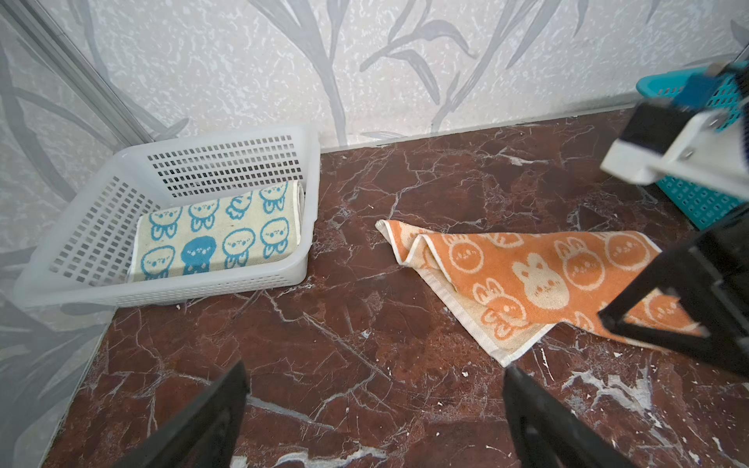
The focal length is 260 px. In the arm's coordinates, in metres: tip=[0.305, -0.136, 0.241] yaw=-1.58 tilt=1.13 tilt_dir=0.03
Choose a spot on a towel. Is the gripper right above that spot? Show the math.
Towel: at (513, 283)
Where the gripper would land: (387, 430)
Offset right in the picture: about 0.168 m
Offset up in the picture: about 0.140 m
Picture right, in the arm's axes = (cos(yaw), sin(yaw)) = (cos(-1.58), sin(-1.58)) = (-0.009, -1.000)
Picture up, in the arm's axes = (-sin(yaw), cos(yaw)) = (1.000, -0.009)
Move = offset right * picture right + offset up * picture up = 0.168 * (-0.009, -1.000) + 0.140 * (1.000, -0.009) = (0.138, -0.169) m
Target = tip + move = (0.305, -0.136) + (0.138, -0.169) = (0.443, -0.305) m
Distance to move = sqrt(0.138^2 + (-0.169)^2) = 0.218 m
Lined up (within 0.02 m)? 0.218 >= 0.02, so no
